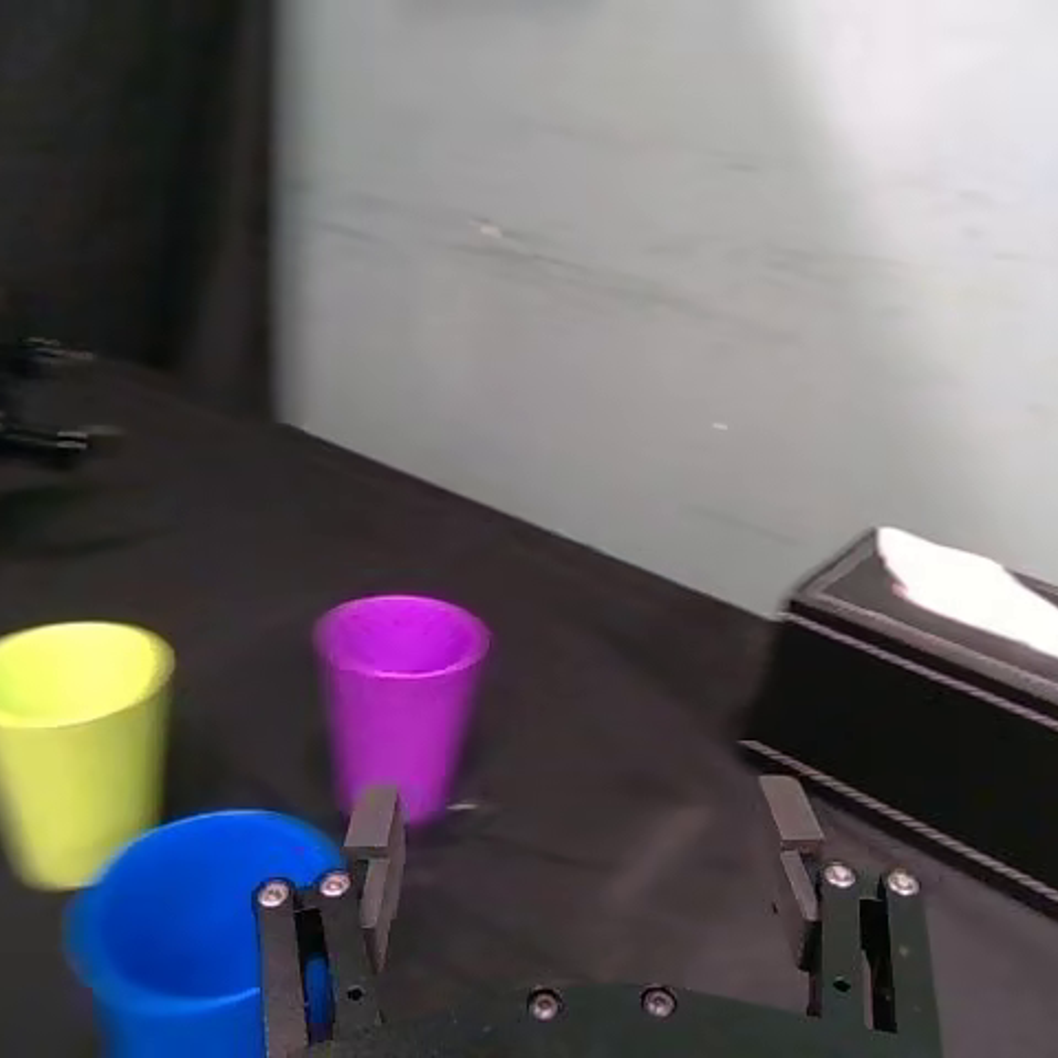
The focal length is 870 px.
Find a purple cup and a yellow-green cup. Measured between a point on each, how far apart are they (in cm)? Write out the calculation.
Purple cup: pixel (400, 699), depth ≈ 33.0 cm
Yellow-green cup: pixel (58, 739), depth ≈ 27.7 cm
Offset in the image plane ≈ 10.3 cm
Depth offset = 33.0 - 27.7 = 5.3 cm
Distance = √(offset in the image plane² + depth offset²) = √(10.3² + 5.3²) = 11.6 cm
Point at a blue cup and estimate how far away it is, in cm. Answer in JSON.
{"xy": [186, 924], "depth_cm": 25.2}
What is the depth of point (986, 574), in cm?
40.5
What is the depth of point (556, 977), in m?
0.31
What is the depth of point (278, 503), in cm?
65.8
